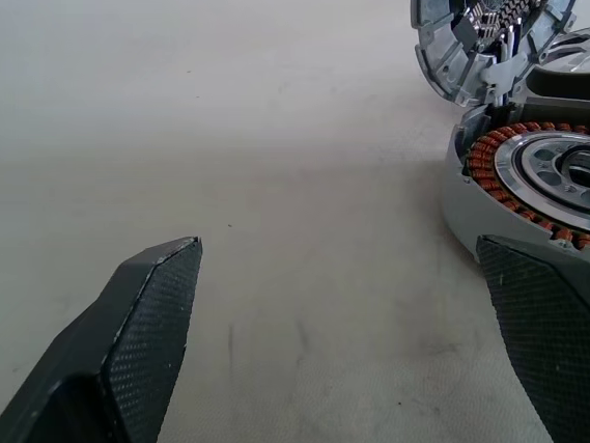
From the viewpoint of this photo, the point at [548, 215] is 10.6 cm away.
From the viewpoint of this photo, the point at [385, 304] is 10.9 cm away.
From the viewpoint of this photo, the point at [363, 307] is 10.9 cm away.
From the viewpoint of this photo, the point at [196, 402] is 8.5 cm away.
From the viewpoint of this photo, the point at [321, 219] is 13.2 cm away.
